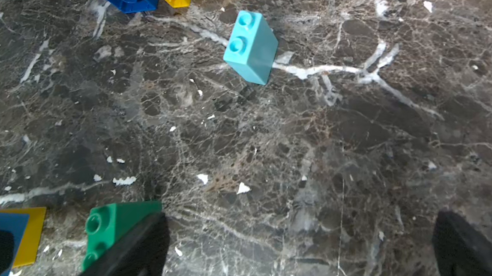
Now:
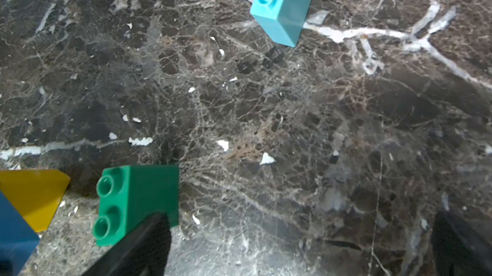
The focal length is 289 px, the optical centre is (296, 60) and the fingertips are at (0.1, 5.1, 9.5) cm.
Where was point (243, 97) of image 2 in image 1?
[220, 133]
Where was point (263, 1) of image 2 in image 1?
[234, 48]
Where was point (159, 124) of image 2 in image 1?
[142, 163]
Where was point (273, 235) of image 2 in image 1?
[250, 259]
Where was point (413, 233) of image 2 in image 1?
[373, 245]
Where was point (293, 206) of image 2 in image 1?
[268, 230]
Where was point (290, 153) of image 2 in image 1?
[264, 181]
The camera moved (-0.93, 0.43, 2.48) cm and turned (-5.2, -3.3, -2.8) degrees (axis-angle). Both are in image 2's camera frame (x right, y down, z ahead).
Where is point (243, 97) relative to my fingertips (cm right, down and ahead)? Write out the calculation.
Match in image 1: (220, 133)
Lens distortion: small
With the camera's turn undone = (220, 133) rotated by (5.2, 3.3, 2.8) degrees = (236, 102)
Disparity in x = 236 - 243 = -7 px, too small to triangulate
Estimated depth ≈ 17.7 cm
Right of the camera ≈ -3.3 cm
Down from the camera ≈ 2.1 cm
Offset = (right, down, depth) - fingertips = (-3.3, 2.1, 17.7) - (0.1, 5.1, 9.5) = (-3.4, -3.0, 8.2) cm
Would the fingertips close on that exact spot? no
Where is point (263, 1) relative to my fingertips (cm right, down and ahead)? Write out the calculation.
Match in image 1: (234, 48)
Lens distortion: small, but non-square pixels can throw off triangulation
Estimated depth ≈ 14.5 cm
Right of the camera ≈ -1.7 cm
Down from the camera ≈ -2.8 cm
Offset = (right, down, depth) - fingertips = (-1.7, -2.8, 14.5) - (0.1, 5.1, 9.5) = (-1.8, -7.9, 5.0) cm
Would the fingertips close on that exact spot? no
